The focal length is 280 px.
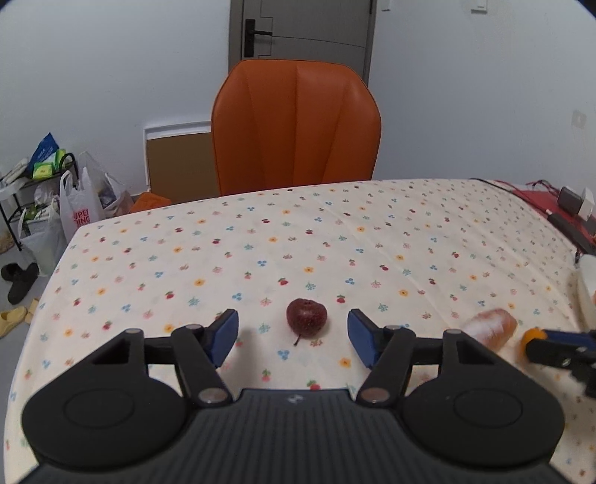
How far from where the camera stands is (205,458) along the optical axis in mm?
39

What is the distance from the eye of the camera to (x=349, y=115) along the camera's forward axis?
2.389 feet

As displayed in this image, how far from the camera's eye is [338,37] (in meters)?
1.310

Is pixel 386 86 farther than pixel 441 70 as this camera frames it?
Yes

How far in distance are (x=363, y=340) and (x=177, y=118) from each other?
164.3 cm

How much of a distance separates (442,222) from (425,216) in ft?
0.075

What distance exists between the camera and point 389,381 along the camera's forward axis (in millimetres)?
66

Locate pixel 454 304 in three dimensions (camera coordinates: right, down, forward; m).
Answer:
(0.134, 0.047, 0.202)

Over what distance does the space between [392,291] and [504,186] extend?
451 millimetres

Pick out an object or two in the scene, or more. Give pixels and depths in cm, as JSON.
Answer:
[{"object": "small dark red fruit", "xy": [306, 316], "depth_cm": 16.7}, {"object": "flowered tablecloth", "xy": [335, 238], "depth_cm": 26.3}]

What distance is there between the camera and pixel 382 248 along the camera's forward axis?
0.254 metres

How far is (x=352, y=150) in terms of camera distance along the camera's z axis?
2.502ft

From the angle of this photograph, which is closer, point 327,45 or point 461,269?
point 461,269

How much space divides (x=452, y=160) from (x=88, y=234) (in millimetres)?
1321

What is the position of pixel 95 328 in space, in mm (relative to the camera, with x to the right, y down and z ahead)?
(-148, 60, 161)

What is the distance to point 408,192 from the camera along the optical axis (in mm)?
355

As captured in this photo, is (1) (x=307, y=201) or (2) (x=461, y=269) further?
(1) (x=307, y=201)

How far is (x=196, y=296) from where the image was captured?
0.197m
